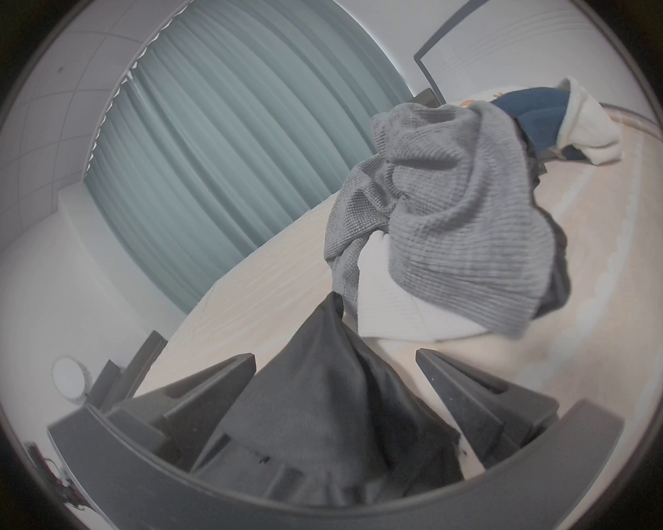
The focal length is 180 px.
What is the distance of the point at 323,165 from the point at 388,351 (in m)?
1.303

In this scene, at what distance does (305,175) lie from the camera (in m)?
1.203

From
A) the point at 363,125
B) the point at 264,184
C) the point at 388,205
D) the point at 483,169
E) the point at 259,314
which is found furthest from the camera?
the point at 264,184

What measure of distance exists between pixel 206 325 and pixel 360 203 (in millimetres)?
617

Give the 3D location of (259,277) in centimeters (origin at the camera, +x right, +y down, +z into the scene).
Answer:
(-21.4, 3.7, 51.4)

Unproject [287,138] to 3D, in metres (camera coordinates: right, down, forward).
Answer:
(-0.303, -0.885, 1.065)

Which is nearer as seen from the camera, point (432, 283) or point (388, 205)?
point (432, 283)

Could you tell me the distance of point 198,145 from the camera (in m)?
1.039

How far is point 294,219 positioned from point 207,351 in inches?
46.36

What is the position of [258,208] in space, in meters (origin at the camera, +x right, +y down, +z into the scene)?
(-0.579, -0.449, 1.327)

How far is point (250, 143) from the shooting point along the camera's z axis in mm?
1070

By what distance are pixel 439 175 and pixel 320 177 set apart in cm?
127.1

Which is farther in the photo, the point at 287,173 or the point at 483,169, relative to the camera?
the point at 287,173

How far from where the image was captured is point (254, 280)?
0.536m

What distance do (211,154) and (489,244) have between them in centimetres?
166.2

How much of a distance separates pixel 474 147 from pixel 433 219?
5.7cm

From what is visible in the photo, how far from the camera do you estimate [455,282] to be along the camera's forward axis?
7.2 centimetres

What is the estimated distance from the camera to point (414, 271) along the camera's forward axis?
0.287ft

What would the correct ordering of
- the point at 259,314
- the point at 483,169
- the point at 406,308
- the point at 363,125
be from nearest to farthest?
the point at 483,169
the point at 406,308
the point at 259,314
the point at 363,125

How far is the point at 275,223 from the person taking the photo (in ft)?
4.556

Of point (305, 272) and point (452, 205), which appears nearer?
point (452, 205)

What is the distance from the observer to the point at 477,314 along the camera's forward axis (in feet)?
0.226

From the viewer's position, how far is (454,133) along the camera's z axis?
81 mm
